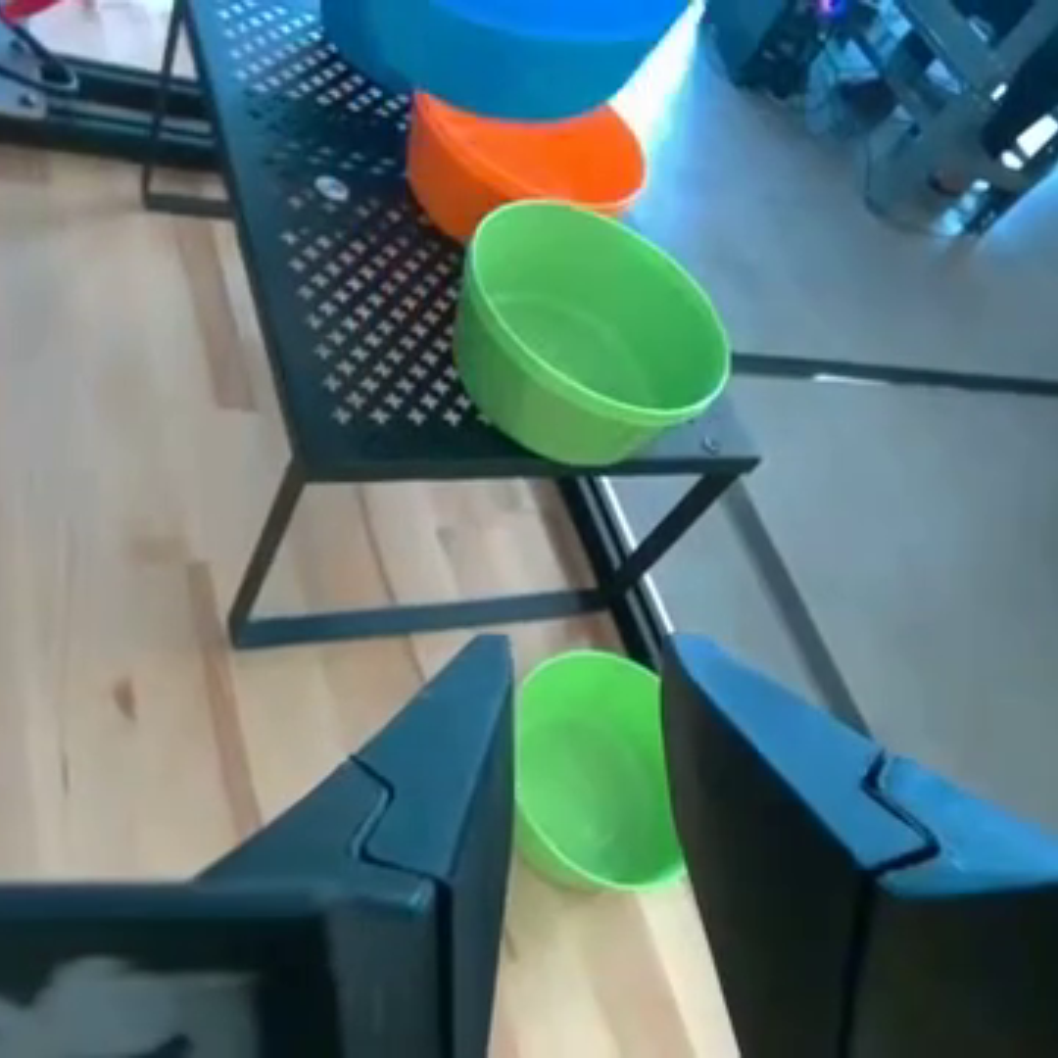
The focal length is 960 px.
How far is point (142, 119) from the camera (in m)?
0.62
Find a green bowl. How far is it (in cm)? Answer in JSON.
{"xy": [592, 348], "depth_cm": 44.2}
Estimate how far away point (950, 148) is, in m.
3.25
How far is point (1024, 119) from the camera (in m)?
3.28
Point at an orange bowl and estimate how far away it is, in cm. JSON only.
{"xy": [577, 163], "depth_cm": 47.5}
